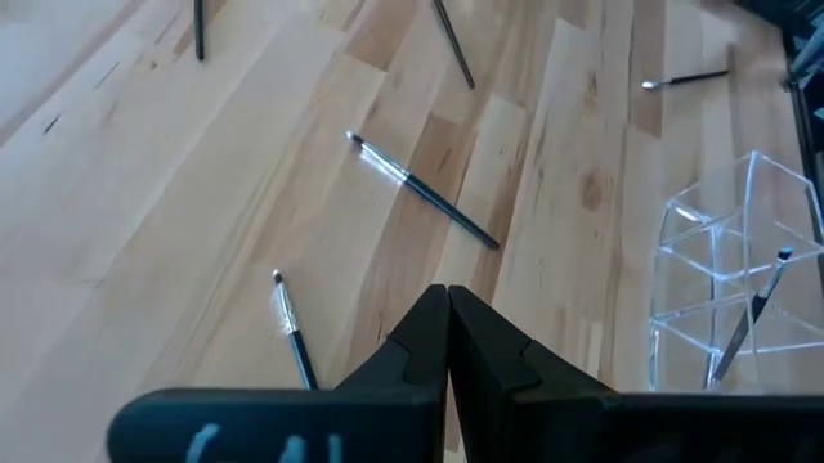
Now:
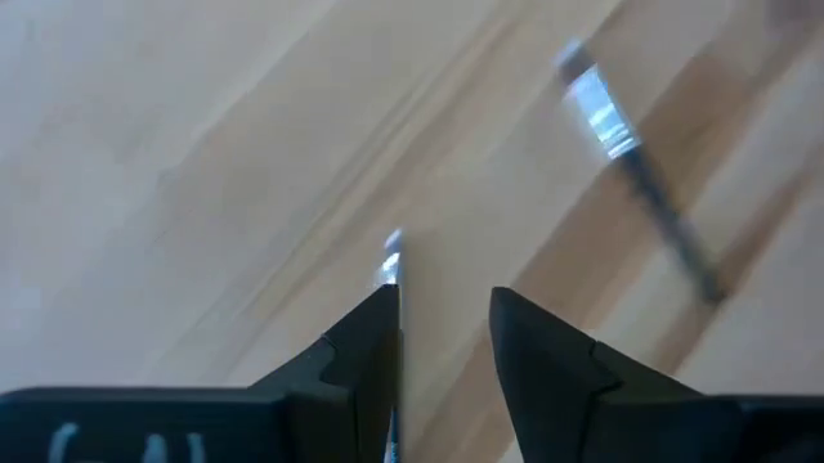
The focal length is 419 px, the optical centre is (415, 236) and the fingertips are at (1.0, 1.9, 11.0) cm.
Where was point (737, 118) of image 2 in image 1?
[465, 147]
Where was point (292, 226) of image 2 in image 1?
[203, 286]
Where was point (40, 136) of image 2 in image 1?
out of view
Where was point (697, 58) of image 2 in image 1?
[428, 121]
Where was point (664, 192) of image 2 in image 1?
[441, 195]
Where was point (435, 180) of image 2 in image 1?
[293, 229]
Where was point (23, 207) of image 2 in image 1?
out of view
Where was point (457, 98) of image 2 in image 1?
[292, 178]
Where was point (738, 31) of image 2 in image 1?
[446, 101]
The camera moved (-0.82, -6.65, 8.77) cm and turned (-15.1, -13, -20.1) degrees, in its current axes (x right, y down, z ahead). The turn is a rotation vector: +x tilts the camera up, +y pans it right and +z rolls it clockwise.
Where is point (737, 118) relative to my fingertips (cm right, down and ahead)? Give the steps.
In image 1: (465, 147)
Lens distortion: small
Without the rotation = (465, 147) rotated by (15.1, 13, 20.1) degrees = (629, 59)
Disparity in x = 629 - 737 = -108 px
Pixels from centre = 629 - 415 = 214 px
Depth = (focal length * move right - pixels from centre * move ahead) / disparity = (419 * (-0.82) - 214 * 8.77) / (-108) = (-343.58 - 1876.78) / (-108) = -2220.36 / (-108) = 20.6 cm
Right of the camera: about 16.1 cm
Down from the camera: about -5.9 cm
Offset = (right, down, depth) - fingertips = (16.1, -5.9, 20.6) - (1.0, 1.9, 11.0) = (15.1, -7.8, 9.6) cm
Between the fingers? no
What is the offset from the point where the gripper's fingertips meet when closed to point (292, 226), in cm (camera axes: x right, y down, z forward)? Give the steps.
In image 1: (203, 286)
Lens distortion: small
Without the rotation = (203, 286) rotated by (15.1, 13, 20.1) degrees = (322, 121)
Disparity in y = 121 - 226 = -105 px
Pixels from centre = 121 - 236 = -115 px
Depth = (focal length * move down - pixels from centre * move ahead) / disparity = (419 * (-6.65) - (-115) * 8.77) / (-105) = (-2786.35 - (-1008.55)) / (-105) = -1777.8 / (-105) = 16.9 cm
Right of the camera = (x - centre x) * depth / focal length = (292 - 415) * 16.9 / 419 = -5.0 cm
Down from the camera = (y - centre y) * depth / focal length = (226 - 236) * 16.9 / 419 = -0.4 cm
Offset = (right, down, depth) - fingertips = (-5.0, -0.4, 16.9) - (1.0, 1.9, 11.0) = (-6.0, -2.3, 5.9) cm
Between the fingers? no
